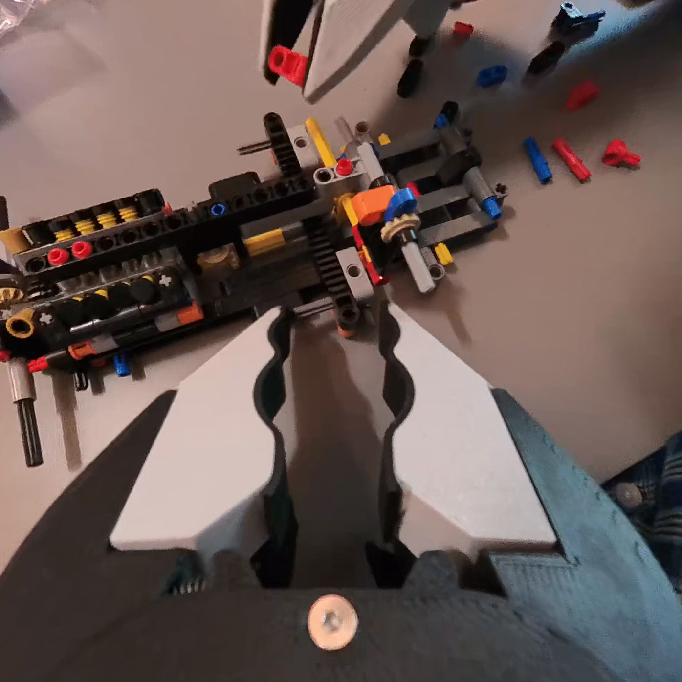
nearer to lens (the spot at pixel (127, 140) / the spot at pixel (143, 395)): spot at pixel (143, 395)
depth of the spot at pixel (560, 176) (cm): 18.8
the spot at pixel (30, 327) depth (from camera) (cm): 13.3
